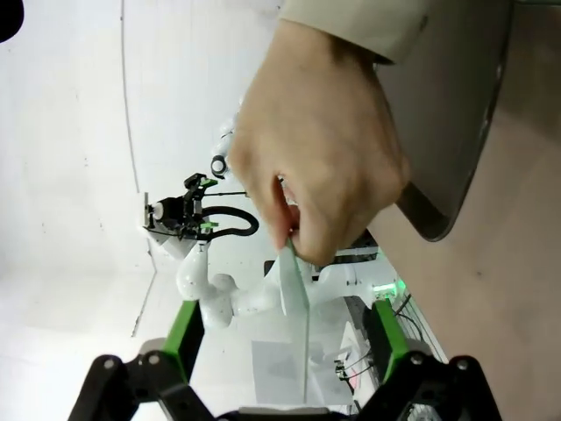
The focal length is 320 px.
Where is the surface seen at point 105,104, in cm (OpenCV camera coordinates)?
(-176.9, -116.5, 267.7)

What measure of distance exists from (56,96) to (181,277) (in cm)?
296.4

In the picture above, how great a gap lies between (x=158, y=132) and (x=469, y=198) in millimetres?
3035

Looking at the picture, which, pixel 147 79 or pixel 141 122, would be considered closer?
pixel 147 79

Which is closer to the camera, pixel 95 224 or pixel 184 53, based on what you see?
pixel 184 53

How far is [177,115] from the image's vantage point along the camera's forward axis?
2.867m

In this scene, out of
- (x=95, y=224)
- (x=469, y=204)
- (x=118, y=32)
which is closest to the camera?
(x=469, y=204)

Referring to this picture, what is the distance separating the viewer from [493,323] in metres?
0.382

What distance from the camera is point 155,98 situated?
274.7cm

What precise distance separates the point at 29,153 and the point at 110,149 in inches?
45.15

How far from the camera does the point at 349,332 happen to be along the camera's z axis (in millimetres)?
1369

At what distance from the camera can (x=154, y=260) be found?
3668 mm

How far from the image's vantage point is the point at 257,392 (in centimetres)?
103.9

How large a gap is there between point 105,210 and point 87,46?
6.081ft

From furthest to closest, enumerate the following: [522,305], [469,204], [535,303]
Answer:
[469,204], [522,305], [535,303]

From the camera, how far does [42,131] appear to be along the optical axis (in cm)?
267.1

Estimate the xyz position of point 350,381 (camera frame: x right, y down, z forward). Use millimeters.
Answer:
(324, 754, 1300)

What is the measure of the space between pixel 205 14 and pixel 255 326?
10.250 feet

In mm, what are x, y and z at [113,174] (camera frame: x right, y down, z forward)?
(-1821, -490, 3060)

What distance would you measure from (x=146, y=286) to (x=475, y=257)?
3.717 m

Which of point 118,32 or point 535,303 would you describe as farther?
point 118,32

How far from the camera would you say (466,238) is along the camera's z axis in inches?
18.08

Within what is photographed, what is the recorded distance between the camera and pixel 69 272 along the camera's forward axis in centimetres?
355.6
